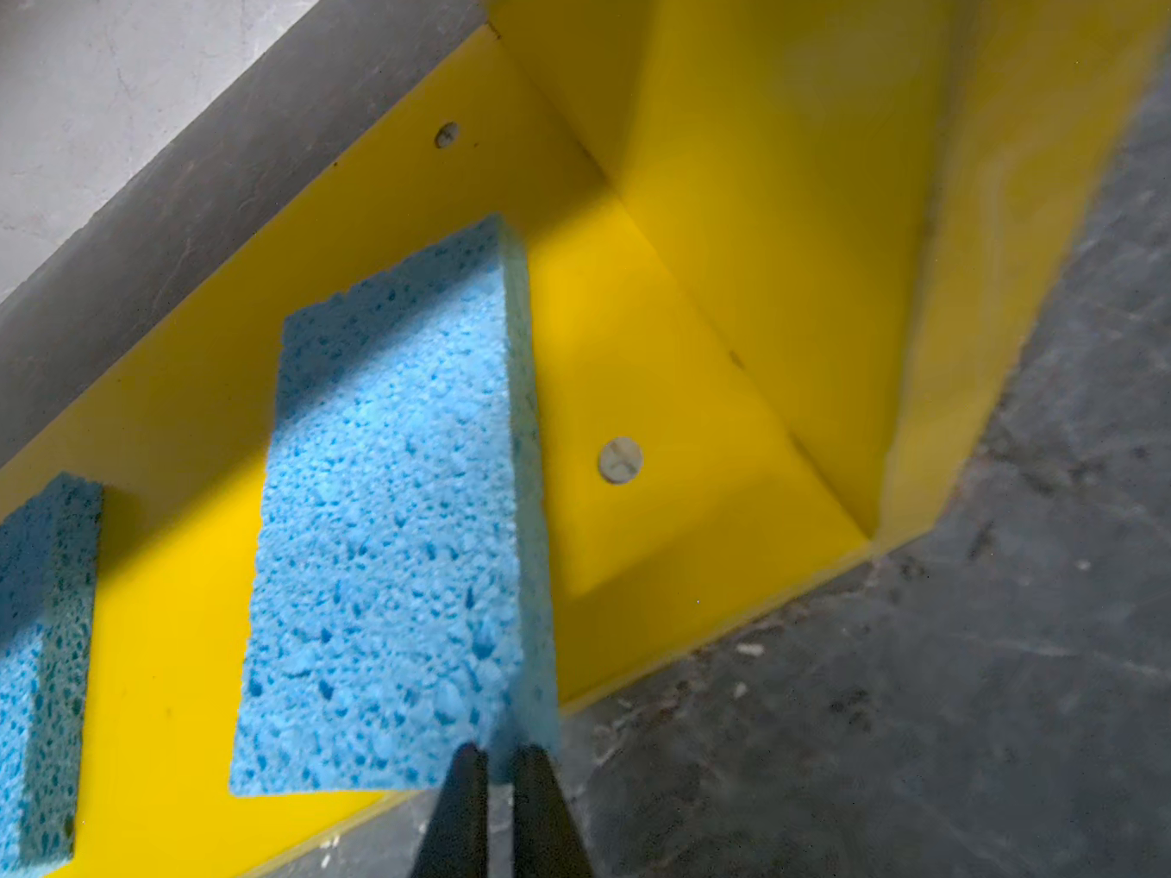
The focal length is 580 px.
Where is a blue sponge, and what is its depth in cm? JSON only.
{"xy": [400, 612], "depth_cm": 11.5}
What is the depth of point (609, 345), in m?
0.131
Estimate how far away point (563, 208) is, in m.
0.148
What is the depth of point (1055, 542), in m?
0.094
